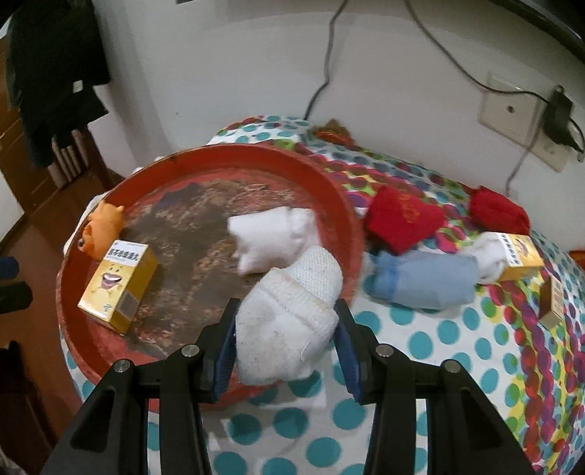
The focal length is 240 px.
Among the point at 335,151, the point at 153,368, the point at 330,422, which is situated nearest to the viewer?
the point at 153,368

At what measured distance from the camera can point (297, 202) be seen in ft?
0.905

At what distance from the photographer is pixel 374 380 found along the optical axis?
64mm

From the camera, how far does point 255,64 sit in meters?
0.374

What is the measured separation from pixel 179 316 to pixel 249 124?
34.3 cm

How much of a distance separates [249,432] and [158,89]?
844mm

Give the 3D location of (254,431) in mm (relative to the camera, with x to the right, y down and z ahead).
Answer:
(-25, 132, 122)

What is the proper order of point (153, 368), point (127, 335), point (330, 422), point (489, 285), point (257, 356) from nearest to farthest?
point (153, 368) < point (257, 356) < point (330, 422) < point (127, 335) < point (489, 285)

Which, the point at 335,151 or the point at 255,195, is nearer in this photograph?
the point at 255,195

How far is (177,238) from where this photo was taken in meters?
0.241

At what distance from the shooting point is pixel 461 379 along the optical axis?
0.054 metres

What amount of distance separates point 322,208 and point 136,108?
0.905m

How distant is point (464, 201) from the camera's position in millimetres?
285

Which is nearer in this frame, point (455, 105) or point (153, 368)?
point (153, 368)

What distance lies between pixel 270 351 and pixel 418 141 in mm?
368

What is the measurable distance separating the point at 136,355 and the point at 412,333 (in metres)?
0.233

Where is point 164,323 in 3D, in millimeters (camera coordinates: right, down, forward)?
(-110, 73, 175)

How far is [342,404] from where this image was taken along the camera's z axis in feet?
0.442

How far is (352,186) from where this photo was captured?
0.297 meters

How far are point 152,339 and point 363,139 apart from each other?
409 millimetres

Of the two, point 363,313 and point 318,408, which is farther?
point 363,313

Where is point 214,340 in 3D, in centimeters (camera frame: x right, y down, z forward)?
(-2.9, 3.9, 8.1)

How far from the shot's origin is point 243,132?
0.369m
